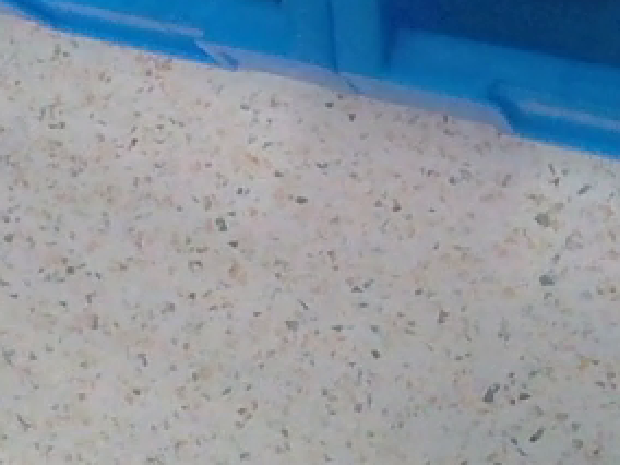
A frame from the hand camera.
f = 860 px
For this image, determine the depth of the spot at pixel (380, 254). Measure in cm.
approximately 26.6 cm
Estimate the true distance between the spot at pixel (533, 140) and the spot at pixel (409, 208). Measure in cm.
approximately 4.2 cm
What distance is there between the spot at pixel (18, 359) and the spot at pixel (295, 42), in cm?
approximately 16.0 cm
